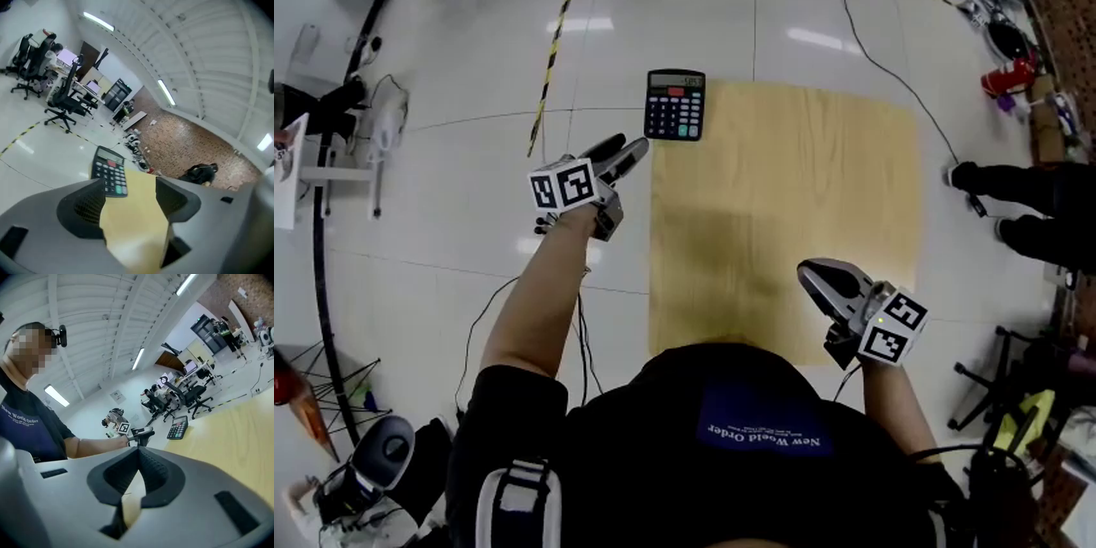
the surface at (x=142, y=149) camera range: 3.9 m
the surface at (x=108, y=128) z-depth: 3.0 m
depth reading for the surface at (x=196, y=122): 2.7 m
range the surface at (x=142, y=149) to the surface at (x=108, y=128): 1.8 m
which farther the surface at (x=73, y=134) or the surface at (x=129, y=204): The surface at (x=73, y=134)
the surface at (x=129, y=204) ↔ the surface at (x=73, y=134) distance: 1.5 m
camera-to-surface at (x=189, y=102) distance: 2.7 m
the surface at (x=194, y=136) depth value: 2.6 m
